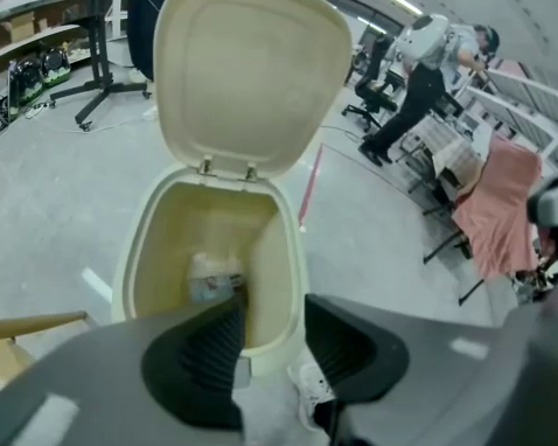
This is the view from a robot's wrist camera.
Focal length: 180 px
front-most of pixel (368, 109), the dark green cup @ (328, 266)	Not in view
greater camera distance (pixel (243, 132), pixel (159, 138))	Pixel (159, 138)
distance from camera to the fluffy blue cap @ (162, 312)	Not in frame
